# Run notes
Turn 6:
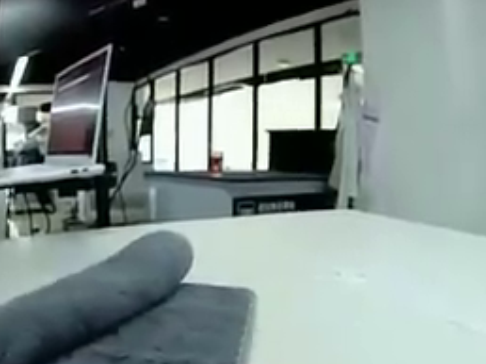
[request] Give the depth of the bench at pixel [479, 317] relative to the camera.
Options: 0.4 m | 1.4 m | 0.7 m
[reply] 0.4 m
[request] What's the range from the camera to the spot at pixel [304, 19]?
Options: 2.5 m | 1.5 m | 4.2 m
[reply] 4.2 m
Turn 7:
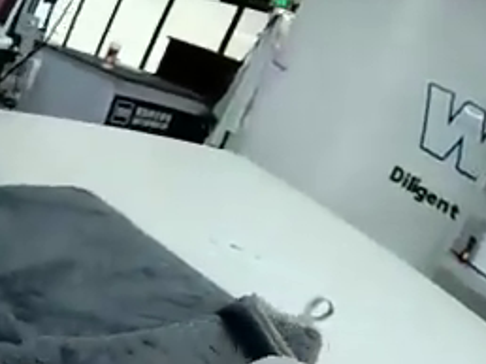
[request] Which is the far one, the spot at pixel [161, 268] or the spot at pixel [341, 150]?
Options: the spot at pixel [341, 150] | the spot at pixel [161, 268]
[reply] the spot at pixel [341, 150]
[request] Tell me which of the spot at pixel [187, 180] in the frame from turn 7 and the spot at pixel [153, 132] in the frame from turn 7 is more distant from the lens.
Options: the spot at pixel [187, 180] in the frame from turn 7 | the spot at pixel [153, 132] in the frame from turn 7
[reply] the spot at pixel [153, 132] in the frame from turn 7
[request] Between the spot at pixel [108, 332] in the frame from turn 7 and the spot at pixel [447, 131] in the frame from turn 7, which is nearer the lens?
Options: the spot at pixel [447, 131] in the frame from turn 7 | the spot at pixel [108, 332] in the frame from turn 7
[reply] the spot at pixel [108, 332] in the frame from turn 7
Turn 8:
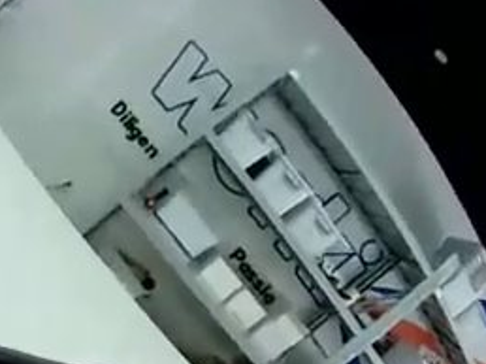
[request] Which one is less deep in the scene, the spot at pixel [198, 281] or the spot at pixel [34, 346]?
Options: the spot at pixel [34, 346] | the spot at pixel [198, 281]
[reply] the spot at pixel [34, 346]
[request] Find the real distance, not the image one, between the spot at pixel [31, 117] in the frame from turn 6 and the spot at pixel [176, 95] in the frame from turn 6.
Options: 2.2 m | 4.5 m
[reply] 2.2 m
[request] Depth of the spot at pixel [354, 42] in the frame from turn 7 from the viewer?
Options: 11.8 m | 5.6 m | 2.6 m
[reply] 2.6 m
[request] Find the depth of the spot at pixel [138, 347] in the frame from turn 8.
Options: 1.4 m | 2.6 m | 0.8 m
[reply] 0.8 m
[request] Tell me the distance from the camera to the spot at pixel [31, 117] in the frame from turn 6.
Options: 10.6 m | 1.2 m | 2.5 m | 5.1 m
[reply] 5.1 m
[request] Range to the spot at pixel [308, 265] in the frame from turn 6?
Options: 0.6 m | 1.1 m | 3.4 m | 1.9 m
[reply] 0.6 m
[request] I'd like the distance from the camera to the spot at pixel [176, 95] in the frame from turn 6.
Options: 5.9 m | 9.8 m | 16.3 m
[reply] 5.9 m
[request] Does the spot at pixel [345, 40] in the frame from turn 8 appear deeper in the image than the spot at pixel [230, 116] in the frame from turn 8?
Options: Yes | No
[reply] Yes
